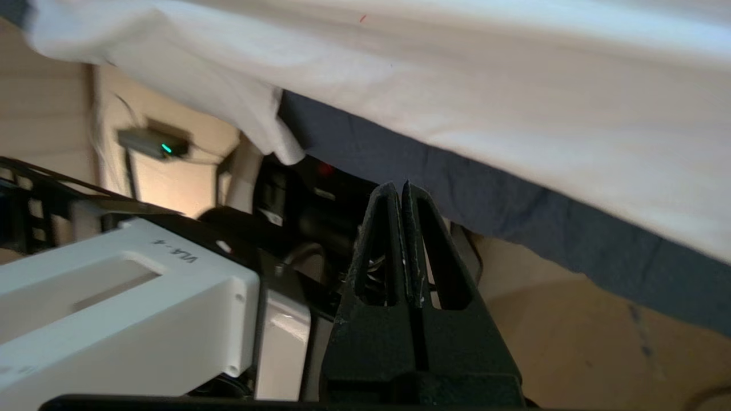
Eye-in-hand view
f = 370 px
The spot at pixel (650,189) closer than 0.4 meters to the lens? Yes
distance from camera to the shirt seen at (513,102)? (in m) 0.184 meters
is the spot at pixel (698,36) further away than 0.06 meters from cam Yes
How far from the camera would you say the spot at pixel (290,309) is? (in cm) 34.8 centimeters
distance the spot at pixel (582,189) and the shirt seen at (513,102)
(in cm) 5.6 centimeters
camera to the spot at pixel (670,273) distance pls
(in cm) 20.7 centimeters
